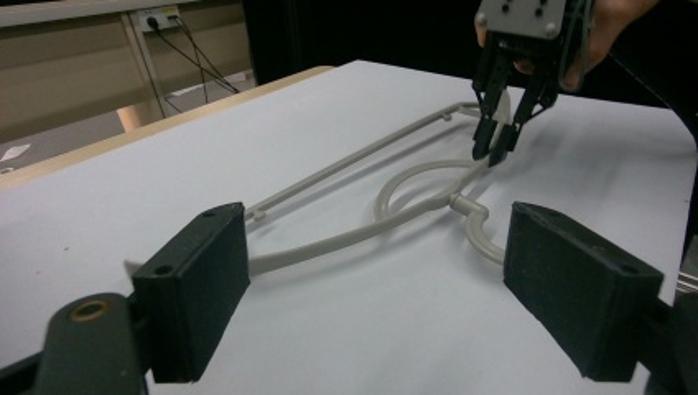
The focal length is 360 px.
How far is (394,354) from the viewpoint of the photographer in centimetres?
19.2

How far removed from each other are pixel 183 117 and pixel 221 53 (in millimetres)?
1264

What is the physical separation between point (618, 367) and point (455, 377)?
0.125 metres

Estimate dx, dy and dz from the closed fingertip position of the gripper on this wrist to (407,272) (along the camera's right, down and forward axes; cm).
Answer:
(2.9, 4.3, 12.6)

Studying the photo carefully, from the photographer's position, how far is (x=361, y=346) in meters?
0.196

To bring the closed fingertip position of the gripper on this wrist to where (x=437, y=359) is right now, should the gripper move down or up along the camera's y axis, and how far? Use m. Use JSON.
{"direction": "down", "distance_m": 0.078}

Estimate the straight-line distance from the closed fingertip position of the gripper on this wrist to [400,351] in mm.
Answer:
111

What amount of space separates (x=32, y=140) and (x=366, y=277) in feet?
8.462

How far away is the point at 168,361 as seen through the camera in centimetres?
6.8

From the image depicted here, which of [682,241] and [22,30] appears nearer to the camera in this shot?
[682,241]

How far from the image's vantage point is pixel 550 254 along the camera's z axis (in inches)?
3.28

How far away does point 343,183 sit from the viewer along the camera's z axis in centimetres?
33.1

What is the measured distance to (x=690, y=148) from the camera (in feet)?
1.182

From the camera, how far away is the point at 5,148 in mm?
1984

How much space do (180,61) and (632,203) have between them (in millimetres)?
1658

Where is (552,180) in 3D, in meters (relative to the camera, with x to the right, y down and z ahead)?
(0.183, -0.016, 0.321)

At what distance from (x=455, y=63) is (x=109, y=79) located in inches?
50.53

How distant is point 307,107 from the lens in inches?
19.05

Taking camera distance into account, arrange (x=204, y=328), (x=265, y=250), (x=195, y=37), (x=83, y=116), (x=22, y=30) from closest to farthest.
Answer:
(x=204, y=328) → (x=265, y=250) → (x=22, y=30) → (x=83, y=116) → (x=195, y=37)

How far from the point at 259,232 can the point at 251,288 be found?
5.6 cm

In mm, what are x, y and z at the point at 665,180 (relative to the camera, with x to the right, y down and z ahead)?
(283, -16, 317)

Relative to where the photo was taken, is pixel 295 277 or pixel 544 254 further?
pixel 295 277

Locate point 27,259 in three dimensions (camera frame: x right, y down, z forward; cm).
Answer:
(-23.9, 4.6, 26.3)

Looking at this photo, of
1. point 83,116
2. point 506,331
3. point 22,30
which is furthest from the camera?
point 83,116

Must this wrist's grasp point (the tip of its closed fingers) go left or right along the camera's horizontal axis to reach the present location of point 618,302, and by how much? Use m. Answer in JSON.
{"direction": "right", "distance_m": 0.040}

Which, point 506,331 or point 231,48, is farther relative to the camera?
point 231,48

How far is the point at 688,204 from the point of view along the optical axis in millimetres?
288
